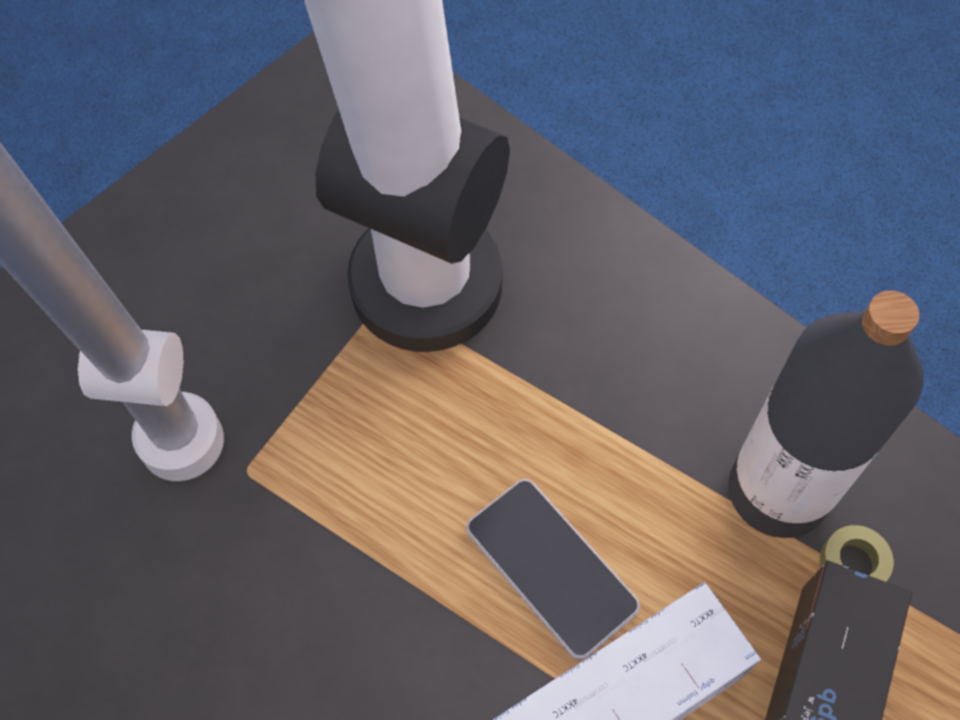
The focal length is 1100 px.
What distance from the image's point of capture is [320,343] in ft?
3.374

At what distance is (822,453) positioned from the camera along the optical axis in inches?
30.53

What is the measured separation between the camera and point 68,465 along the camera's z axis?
976 mm

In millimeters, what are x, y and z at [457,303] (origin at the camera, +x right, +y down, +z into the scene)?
(-20, -51, 1004)

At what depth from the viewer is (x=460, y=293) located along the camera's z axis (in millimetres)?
1009

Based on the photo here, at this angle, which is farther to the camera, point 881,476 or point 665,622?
point 881,476

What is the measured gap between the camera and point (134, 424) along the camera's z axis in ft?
3.144

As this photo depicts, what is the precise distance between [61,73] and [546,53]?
38.69 inches

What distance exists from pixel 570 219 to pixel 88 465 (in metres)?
0.506

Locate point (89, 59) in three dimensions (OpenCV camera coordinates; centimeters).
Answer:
(-79.6, -61.2, 224.9)

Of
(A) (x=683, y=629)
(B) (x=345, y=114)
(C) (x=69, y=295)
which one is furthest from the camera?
(A) (x=683, y=629)

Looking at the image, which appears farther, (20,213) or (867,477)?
(867,477)

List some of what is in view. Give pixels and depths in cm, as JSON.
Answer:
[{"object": "phone", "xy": [553, 569], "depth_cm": 91.8}]

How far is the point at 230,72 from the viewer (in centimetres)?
222.8

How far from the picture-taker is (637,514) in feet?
3.107

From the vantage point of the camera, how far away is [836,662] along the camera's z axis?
0.810 meters

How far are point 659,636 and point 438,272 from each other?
1.163ft

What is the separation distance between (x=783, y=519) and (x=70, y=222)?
73.2cm
